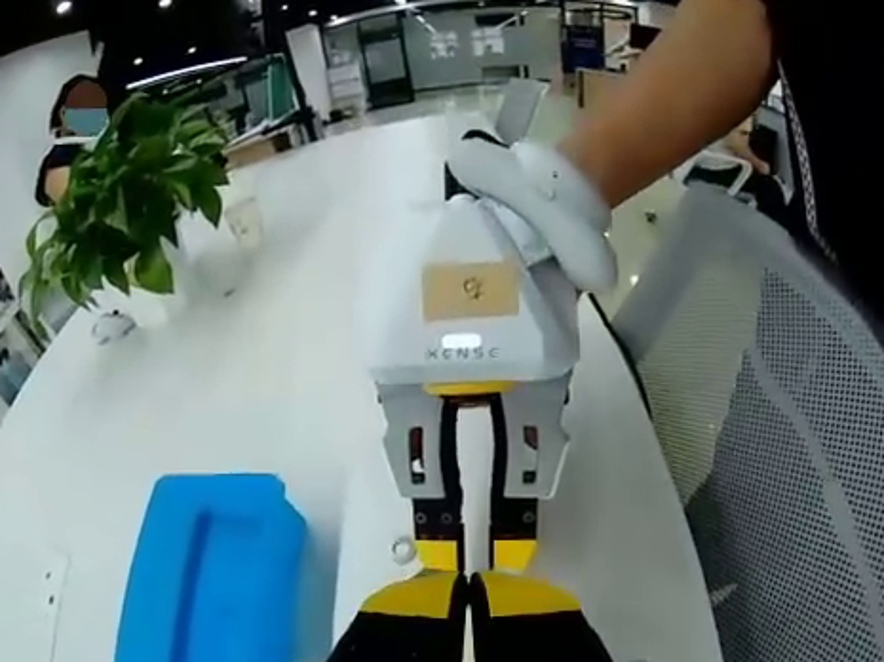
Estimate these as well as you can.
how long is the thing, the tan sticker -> 24 millimetres.
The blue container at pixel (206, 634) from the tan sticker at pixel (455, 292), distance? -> 282 millimetres.
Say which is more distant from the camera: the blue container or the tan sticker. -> The blue container.
